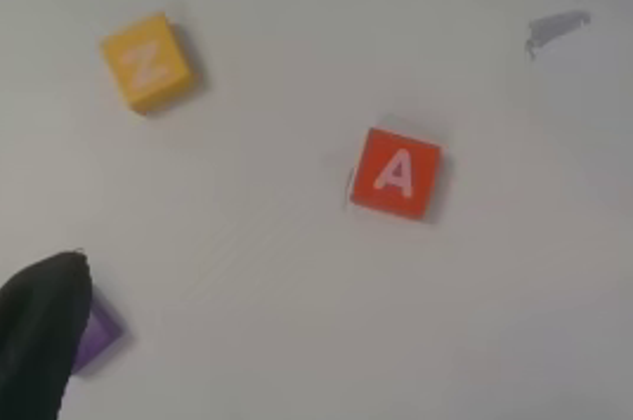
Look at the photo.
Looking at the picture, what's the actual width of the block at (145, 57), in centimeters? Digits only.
3.0

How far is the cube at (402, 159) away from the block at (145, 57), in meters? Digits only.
0.113

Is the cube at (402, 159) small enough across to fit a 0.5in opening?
no

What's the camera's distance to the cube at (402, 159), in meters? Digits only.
0.306

